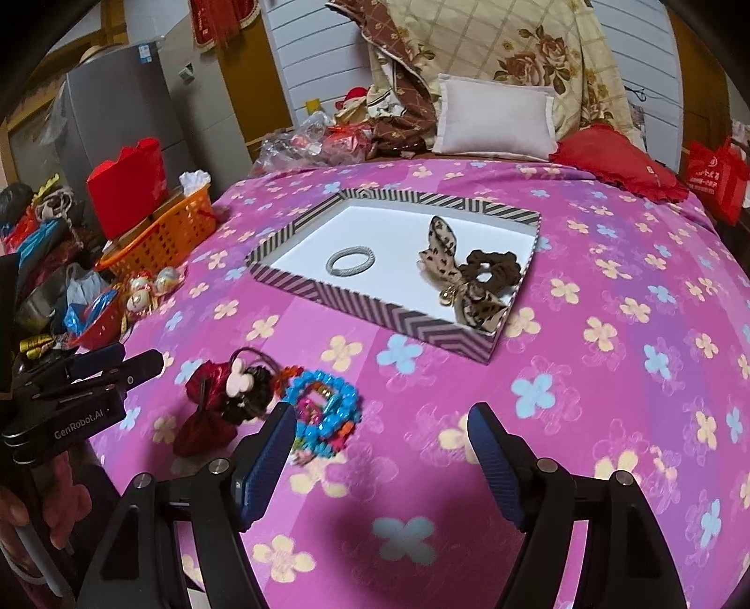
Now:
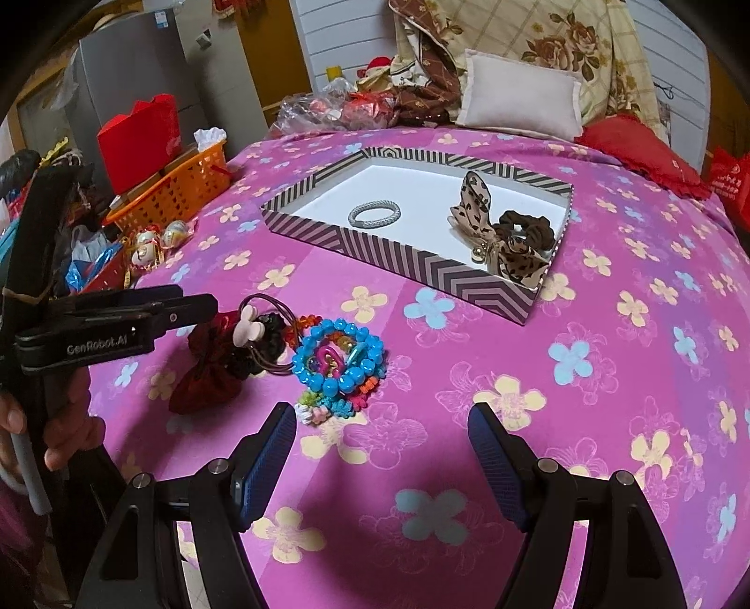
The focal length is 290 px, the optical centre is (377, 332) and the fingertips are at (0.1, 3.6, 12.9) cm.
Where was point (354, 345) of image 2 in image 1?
[331, 395]
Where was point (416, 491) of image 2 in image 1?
[390, 518]
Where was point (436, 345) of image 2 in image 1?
[405, 390]
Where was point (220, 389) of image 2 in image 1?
[217, 434]
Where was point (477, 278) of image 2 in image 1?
[439, 326]
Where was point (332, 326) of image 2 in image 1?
[311, 377]
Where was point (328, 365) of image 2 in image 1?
[309, 414]
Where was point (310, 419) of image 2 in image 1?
[296, 460]
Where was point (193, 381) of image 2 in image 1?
[193, 427]
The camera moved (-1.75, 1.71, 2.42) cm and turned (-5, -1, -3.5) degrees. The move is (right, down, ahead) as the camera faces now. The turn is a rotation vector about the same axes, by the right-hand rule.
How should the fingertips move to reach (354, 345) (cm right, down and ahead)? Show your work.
Same point in image 1: (331, 395)
Lens distortion: small
Without the rotation = (331, 395) rotated by (5, 1, 3.5) degrees = (334, 366)
Shift in y = 366 − 345 = 21 px
Pixels from centre = 366 − 332 = 34 px
Depth = (focal length × move down − pixels from centre × move ahead) / shift = (290 × 1.71 − 34 × 2.42) / 21 = (495.9 − 82.28) / 21 = 413.62 / 21 = 19.7 cm
Right of the camera = (x − centre x) × depth / focal length = (354 − 377) × 19.7 / 290 = -1.6 cm
Down from the camera = (y − centre y) × depth / focal length = (345 − 332) × 19.7 / 290 = 0.9 cm
From the fingertips = (right, down, depth) − fingertips = (-1.6, 0.9, 19.7) − (0.1, 3.6, 12.9) = (-1.7, -2.7, 6.8) cm
If I closed now, would that point be between the fingertips? no
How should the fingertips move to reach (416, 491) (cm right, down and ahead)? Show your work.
Same point in image 1: (390, 518)
Lens distortion: too large to triangulate
Depth by eye ≈ 14.1 cm
Right of the camera ≈ 2.1 cm
Down from the camera ≈ 8.7 cm
From the fingertips = (right, down, depth) − fingertips = (2.1, 8.7, 14.1) − (0.1, 3.6, 12.9) = (2.0, 5.1, 1.2) cm
If I closed now, would that point be between the fingertips? no
